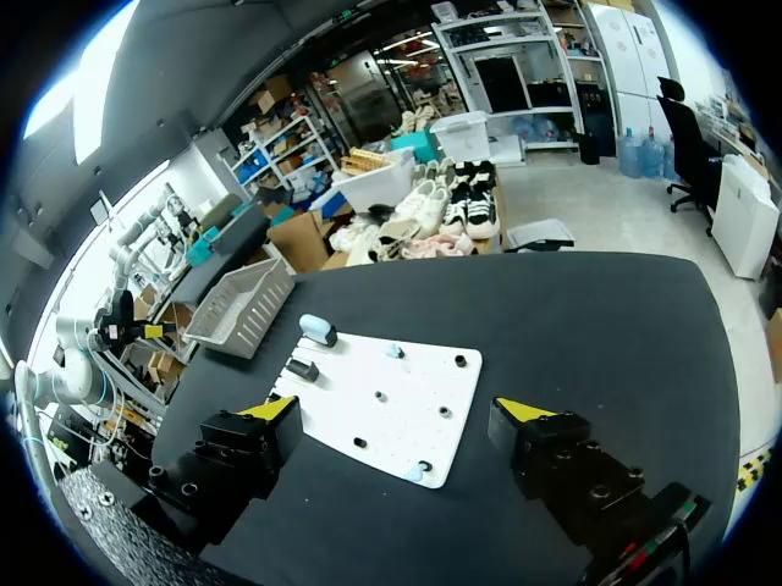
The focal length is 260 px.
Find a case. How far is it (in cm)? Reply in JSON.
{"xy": [315, 329], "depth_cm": 35.3}
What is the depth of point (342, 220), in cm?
204.5
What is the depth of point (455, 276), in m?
0.39
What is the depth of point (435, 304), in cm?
36.8
